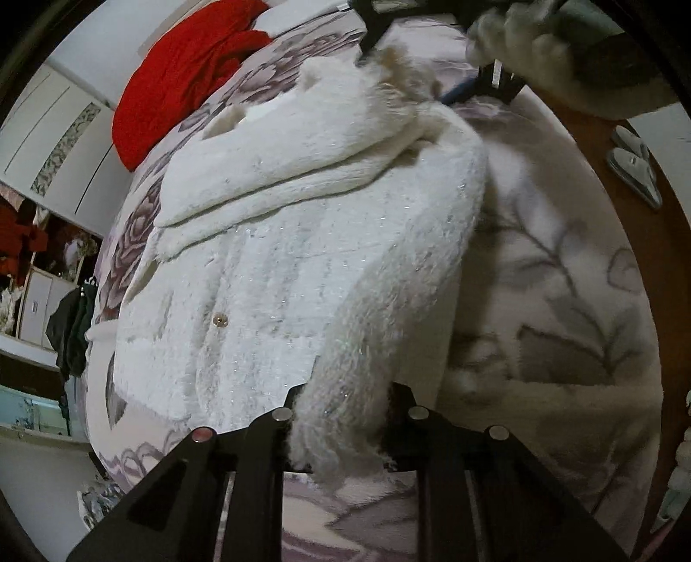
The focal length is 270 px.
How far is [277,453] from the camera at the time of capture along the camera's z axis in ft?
0.203

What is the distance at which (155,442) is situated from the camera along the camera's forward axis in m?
0.220

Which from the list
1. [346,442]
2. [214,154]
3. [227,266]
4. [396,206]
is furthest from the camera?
[214,154]

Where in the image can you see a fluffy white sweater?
(302, 259)

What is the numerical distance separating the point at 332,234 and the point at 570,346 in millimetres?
199

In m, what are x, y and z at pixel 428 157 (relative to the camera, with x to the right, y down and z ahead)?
(0.070, -0.118, 0.202)

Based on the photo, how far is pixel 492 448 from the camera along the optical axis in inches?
2.29

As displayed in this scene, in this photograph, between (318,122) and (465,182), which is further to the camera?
(318,122)

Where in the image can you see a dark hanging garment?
(73, 328)

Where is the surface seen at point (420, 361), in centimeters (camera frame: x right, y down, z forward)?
(4.2, 4.0, 14.6)

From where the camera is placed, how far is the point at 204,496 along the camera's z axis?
0.145 feet

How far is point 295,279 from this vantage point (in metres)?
0.205

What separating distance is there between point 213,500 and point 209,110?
2.889 ft

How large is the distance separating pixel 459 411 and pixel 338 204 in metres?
0.187

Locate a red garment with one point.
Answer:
(186, 82)

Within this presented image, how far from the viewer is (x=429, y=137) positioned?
20.5 centimetres

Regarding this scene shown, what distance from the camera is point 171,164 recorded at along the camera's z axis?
1.176 ft

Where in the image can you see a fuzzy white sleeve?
(518, 39)

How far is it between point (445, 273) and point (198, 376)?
8.71 inches

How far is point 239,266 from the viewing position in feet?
0.768

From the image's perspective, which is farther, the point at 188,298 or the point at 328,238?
the point at 188,298
